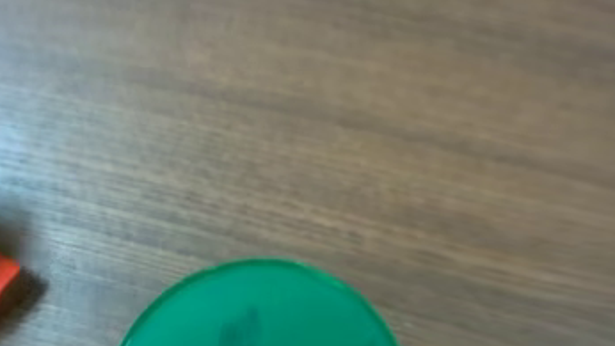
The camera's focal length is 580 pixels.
Of the point at <249, 233> and the point at <562, 71>, the one with the larger depth is the point at <562, 71>.
The z-distance from the camera to the point at <406, 222> is 223 mm.
Looking at the point at <255, 54> and the point at <6, 306>, the camera sits closer to the point at <6, 306>.
From where the picture was taken, the point at <559, 247> is about 219 mm away.
